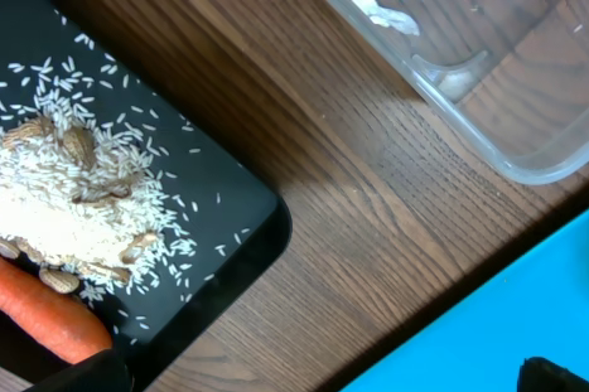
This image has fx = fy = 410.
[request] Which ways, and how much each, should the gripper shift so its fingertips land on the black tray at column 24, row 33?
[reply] 14.7 centimeters to the left, 7.0 centimeters up and 14.9 centimeters forward
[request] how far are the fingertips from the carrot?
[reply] roughly 21.6 centimeters
